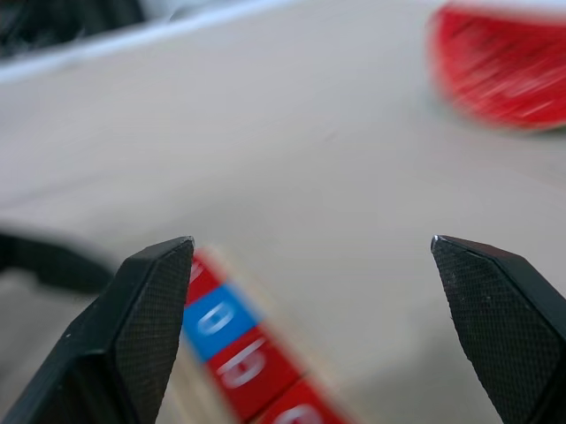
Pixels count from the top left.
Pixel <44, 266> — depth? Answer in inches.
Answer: 7.0
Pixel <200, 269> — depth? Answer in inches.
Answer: 8.2
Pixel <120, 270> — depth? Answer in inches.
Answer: 2.8
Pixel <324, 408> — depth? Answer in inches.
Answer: 5.5
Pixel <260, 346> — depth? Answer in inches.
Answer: 6.5
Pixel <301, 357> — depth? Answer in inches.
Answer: 6.3
